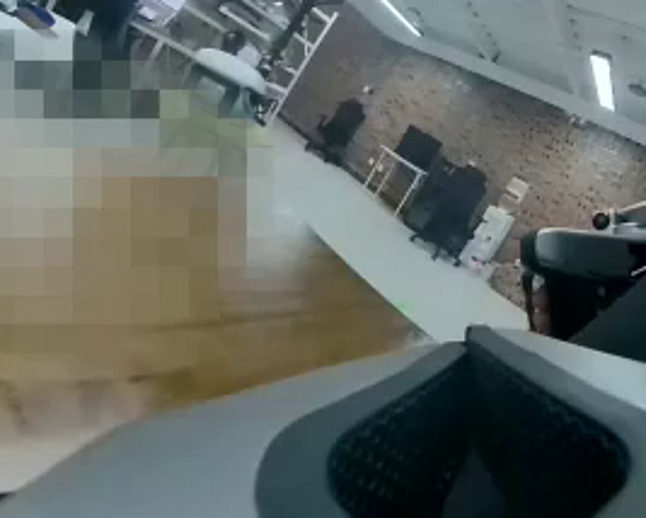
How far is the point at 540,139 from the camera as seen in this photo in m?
3.887

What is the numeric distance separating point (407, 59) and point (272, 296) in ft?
17.209

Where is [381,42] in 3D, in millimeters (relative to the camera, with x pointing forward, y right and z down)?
(4973, 712, -3291)

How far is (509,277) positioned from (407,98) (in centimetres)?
289.8

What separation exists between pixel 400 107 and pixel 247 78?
392.8 cm

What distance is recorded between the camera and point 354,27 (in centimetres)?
519.1

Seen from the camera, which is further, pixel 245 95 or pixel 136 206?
pixel 245 95

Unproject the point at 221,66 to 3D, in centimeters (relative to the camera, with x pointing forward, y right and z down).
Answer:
(144.9, -46.6, -76.0)

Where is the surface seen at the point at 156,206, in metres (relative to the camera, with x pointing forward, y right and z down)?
(0.671, -0.296, -0.080)

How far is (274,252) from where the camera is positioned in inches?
30.15

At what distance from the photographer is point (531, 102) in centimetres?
392.1

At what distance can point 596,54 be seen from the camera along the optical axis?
2105 mm

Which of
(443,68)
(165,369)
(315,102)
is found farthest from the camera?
(315,102)

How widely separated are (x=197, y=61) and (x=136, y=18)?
5.908ft

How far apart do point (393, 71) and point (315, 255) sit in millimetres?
4986

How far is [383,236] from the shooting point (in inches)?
160.02

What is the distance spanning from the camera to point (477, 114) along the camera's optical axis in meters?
4.310

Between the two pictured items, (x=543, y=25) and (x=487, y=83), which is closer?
(x=543, y=25)

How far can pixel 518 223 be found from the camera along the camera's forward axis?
13.524 feet

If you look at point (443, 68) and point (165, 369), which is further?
point (443, 68)

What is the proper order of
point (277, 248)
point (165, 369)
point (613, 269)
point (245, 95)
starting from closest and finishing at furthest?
point (613, 269) < point (165, 369) < point (277, 248) < point (245, 95)

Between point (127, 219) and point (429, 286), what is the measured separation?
10.146ft

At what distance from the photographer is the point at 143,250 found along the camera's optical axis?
558 millimetres
